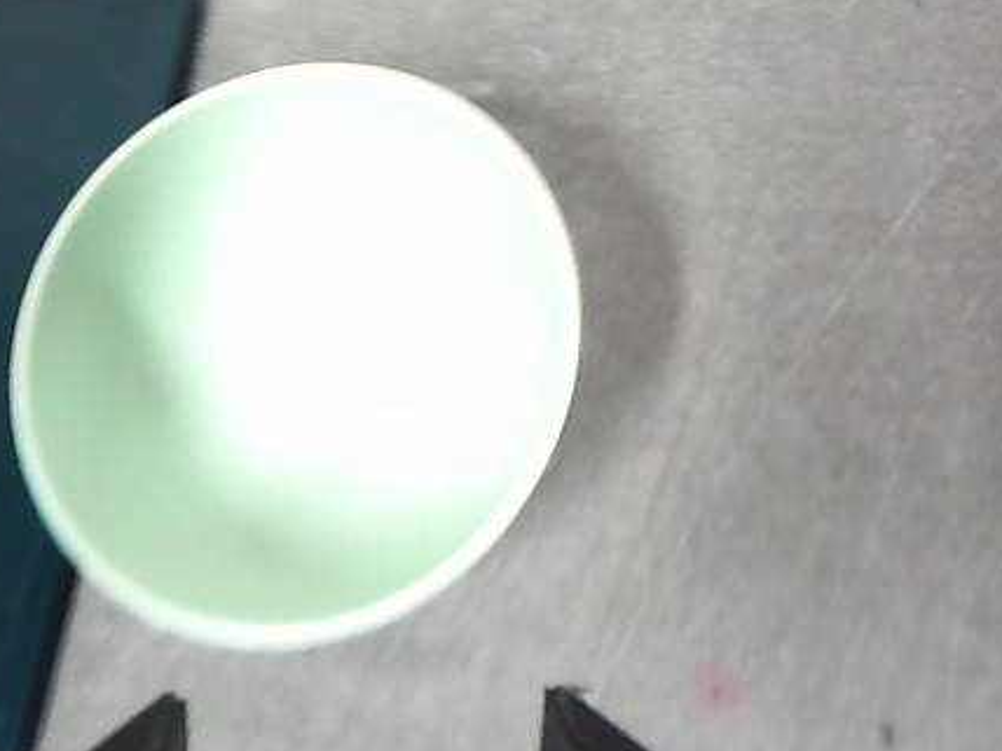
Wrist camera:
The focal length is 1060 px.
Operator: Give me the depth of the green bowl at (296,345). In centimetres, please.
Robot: Estimated at 31 cm.
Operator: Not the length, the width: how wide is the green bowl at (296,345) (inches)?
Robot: Looks like 6 in.
